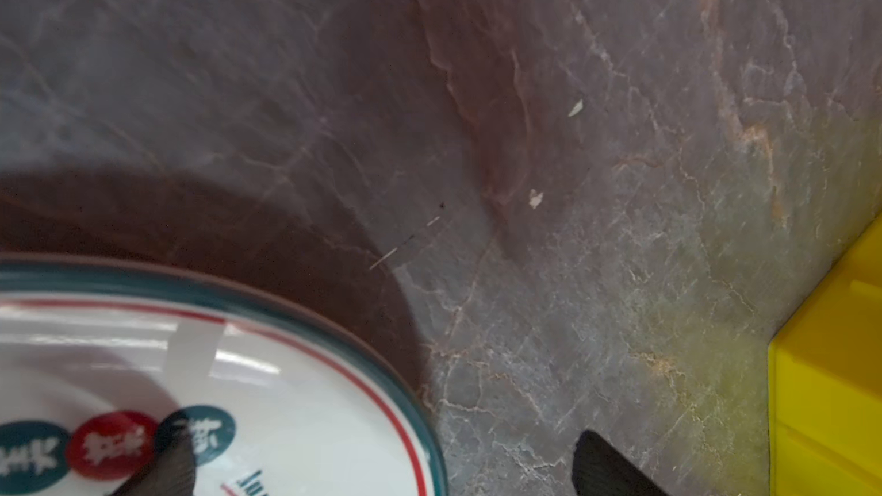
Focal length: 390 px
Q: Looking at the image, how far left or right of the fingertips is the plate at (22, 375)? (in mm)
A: 70 millimeters left
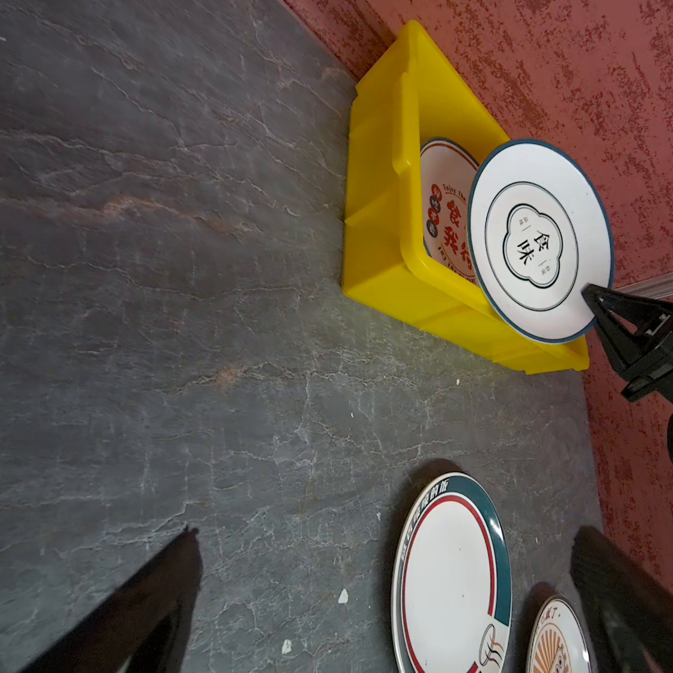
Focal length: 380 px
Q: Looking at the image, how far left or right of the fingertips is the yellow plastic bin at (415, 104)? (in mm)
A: 23 millimeters right
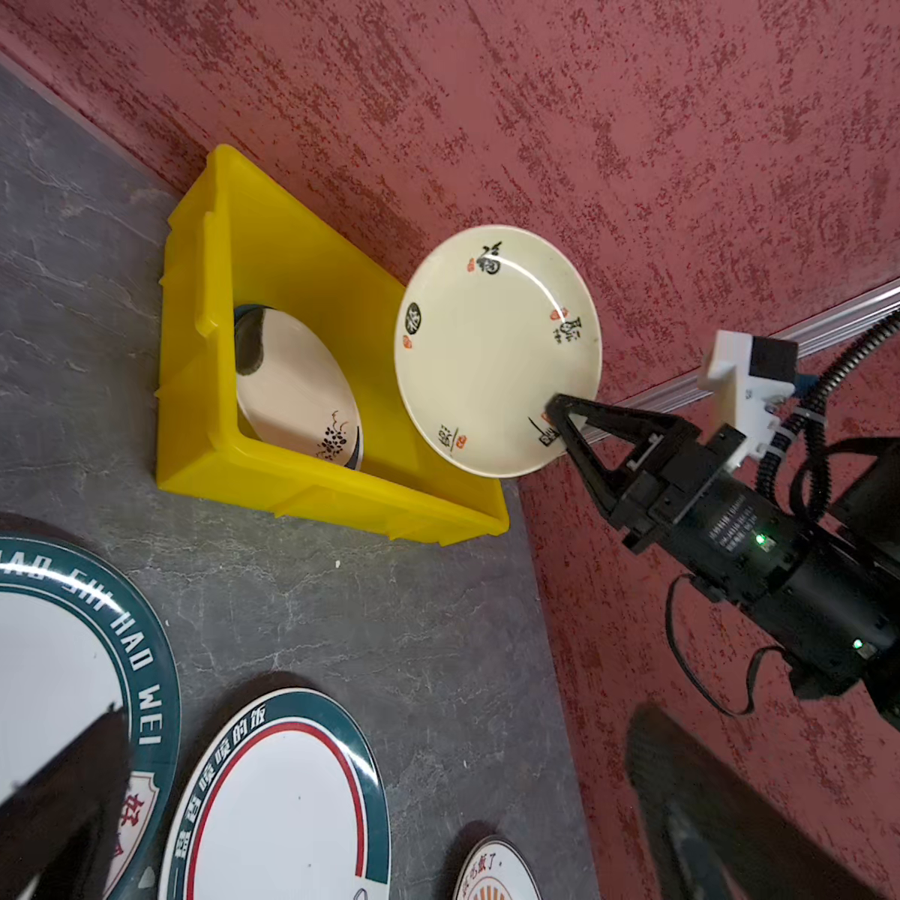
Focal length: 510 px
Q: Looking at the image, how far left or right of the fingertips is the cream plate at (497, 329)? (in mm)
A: 81 millimeters right
